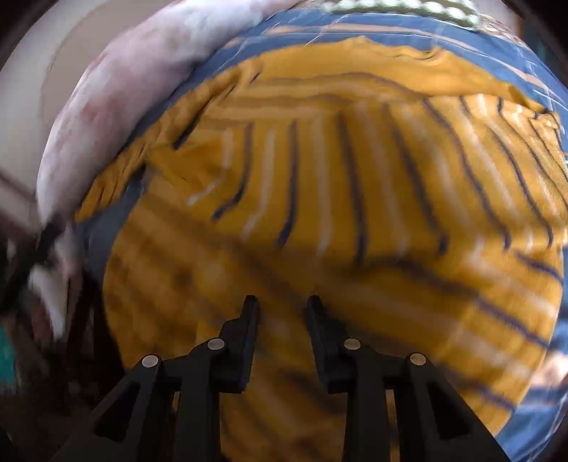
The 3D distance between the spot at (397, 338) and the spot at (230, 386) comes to 7.8 cm.
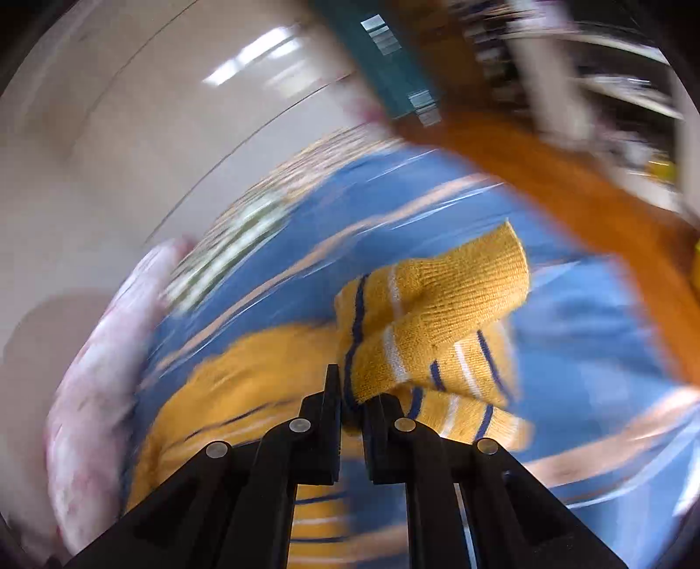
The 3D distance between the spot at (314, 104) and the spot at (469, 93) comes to 146.0 cm.
